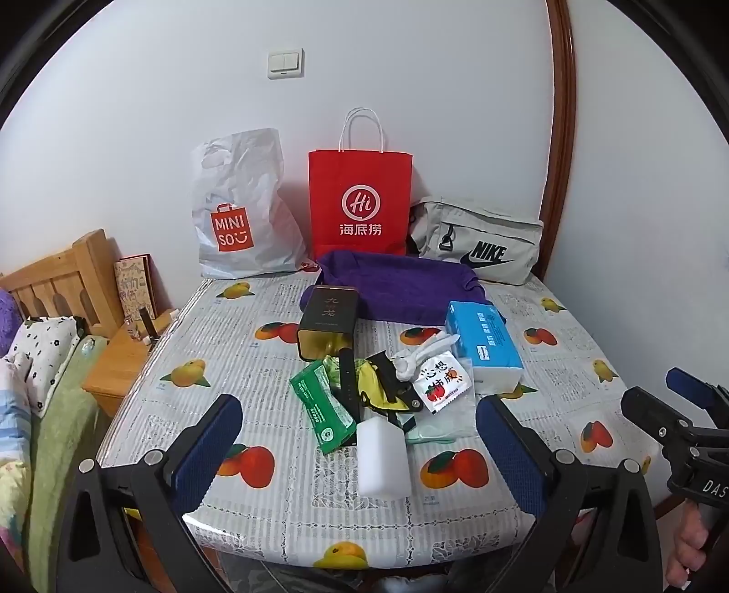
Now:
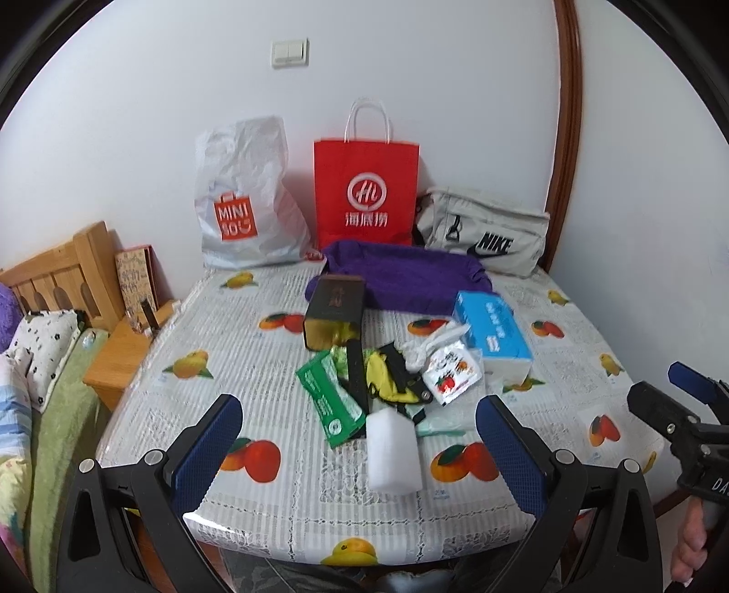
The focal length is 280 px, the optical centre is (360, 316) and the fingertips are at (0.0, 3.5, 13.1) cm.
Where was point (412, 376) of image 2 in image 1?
[402, 385]
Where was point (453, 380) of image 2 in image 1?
[443, 388]
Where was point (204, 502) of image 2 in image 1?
[201, 506]
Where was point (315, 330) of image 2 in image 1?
[308, 340]
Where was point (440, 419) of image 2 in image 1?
[430, 427]
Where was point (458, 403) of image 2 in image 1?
[448, 411]
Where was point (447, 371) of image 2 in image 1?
[437, 379]
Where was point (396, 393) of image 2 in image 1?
[386, 402]
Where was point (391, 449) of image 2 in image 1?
[382, 456]
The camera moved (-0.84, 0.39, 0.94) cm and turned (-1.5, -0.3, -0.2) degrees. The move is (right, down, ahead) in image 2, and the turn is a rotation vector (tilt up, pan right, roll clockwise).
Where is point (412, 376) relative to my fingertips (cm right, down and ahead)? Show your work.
Match in image 1: (402, 385)
Lens distortion: small
Without the rotation = (402, 385) rotated by (1.5, 0.3, 0.2) degrees = (403, 377)
Shift in x = 403 - 412 = -9 px, too small to triangulate
Estimated depth ~ 32.5 cm
Right of the camera ~ 6.2 cm
Down from the camera ~ 7.1 cm
From the fingertips = (right, down, depth) - fingertips = (6.2, 7.1, 32.5) - (0.0, 3.5, 13.1) = (6.2, 3.6, 19.4) cm
Would closing now pinch that exact spot? no
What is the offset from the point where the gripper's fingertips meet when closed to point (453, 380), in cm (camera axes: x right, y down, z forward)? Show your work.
Match in image 1: (443, 388)
Lens distortion: small
Without the rotation = (443, 388) rotated by (1.5, 0.3, 0.2) degrees = (444, 381)
Shift in x = 444 - 453 = -9 px, too small to triangulate
Estimated depth ~ 31.1 cm
Right of the camera ~ 11.0 cm
Down from the camera ~ 7.4 cm
From the fingertips = (right, down, depth) - fingertips = (11.0, 7.4, 31.1) - (0.0, 3.5, 13.1) = (11.0, 3.9, 18.0) cm
Would closing now pinch that exact spot? no
